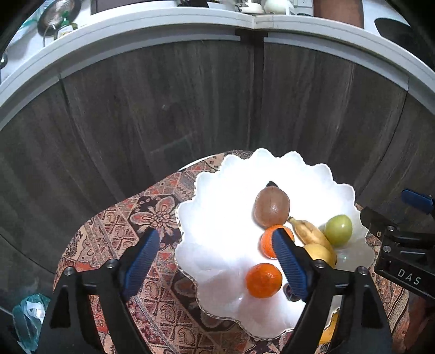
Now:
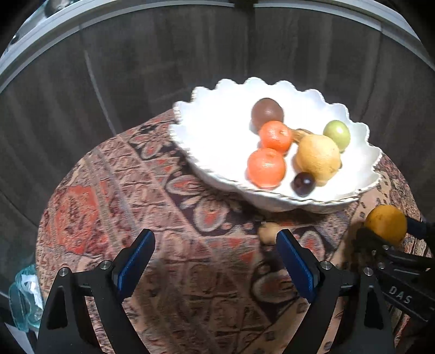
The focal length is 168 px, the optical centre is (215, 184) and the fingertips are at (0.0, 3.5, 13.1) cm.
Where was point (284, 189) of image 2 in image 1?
[279, 296]
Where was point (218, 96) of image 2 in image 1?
[222, 179]
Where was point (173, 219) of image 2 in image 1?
[182, 317]
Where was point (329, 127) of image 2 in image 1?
[332, 222]
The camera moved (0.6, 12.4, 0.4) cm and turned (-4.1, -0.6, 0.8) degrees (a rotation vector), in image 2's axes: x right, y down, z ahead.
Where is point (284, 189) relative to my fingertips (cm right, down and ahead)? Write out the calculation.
Match in image 1: (279, 296)
Lens distortion: too large to triangulate
Depth ≈ 18.1 cm
Right of the camera ≈ 7.9 cm
Down from the camera ≈ 0.6 cm
Offset = (right, down, depth) − fingertips = (7.9, 0.6, 18.1) − (0.0, 3.5, 13.1) = (7.9, -2.9, 5.0) cm
Would closing now pinch that exact spot? no
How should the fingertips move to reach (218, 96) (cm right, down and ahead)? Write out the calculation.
Match in image 1: (222, 179)
Lens distortion: too large to triangulate
Depth ≈ 25.8 cm
Right of the camera ≈ 0.5 cm
Down from the camera ≈ -15.1 cm
Offset = (right, down, depth) − fingertips = (0.5, -15.1, 25.8) − (0.0, 3.5, 13.1) = (0.5, -18.6, 12.7) cm
Would closing now pinch that exact spot? no
